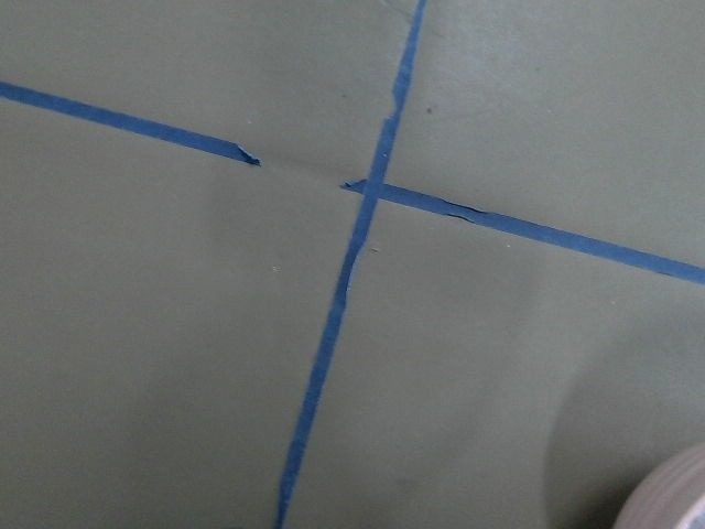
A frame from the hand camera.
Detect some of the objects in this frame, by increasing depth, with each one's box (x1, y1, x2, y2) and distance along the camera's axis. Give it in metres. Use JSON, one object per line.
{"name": "blue tape", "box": [341, 180, 705, 284], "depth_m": 0.320}
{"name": "blue tape", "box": [274, 0, 426, 529], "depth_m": 0.322}
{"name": "blue tape", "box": [0, 82, 261, 165], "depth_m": 0.325}

